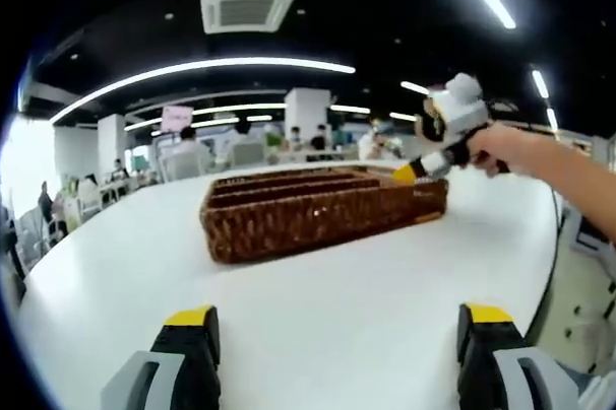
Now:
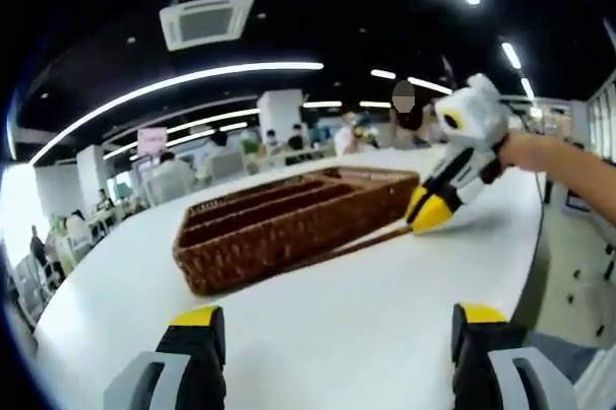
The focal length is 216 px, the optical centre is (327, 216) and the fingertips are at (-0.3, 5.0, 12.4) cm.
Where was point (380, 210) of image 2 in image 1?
[412, 208]
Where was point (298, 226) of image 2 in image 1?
[334, 208]
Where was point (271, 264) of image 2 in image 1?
[302, 241]
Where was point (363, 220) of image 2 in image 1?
[396, 215]
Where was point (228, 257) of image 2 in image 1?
[260, 226]
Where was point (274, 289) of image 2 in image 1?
[297, 268]
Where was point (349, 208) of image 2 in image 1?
[385, 199]
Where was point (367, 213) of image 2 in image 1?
[401, 208]
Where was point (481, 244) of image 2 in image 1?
[495, 251]
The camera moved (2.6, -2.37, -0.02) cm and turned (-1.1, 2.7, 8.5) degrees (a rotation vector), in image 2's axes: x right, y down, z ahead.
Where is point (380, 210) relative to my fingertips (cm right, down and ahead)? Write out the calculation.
Same point in image 1: (412, 208)
Lens distortion: too large to triangulate
Estimated depth ≈ 27.7 cm
Right of the camera ≈ 7.0 cm
Down from the camera ≈ -0.8 cm
Offset = (right, down, depth) - fingertips = (7.0, -0.8, 27.7) - (-0.3, 5.0, 12.4) = (7.3, -5.8, 15.3) cm
Is that point where the fingertips would close? no
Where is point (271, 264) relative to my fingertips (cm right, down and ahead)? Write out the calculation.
Same point in image 1: (302, 241)
Lens distortion: too large to triangulate
Estimated depth ≈ 21.1 cm
Right of the camera ≈ -5.7 cm
Down from the camera ≈ 4.8 cm
Offset = (right, down, depth) - fingertips = (-5.7, 4.8, 21.1) - (-0.3, 5.0, 12.4) = (-5.4, -0.2, 8.7) cm
Is that point where the fingertips would close? no
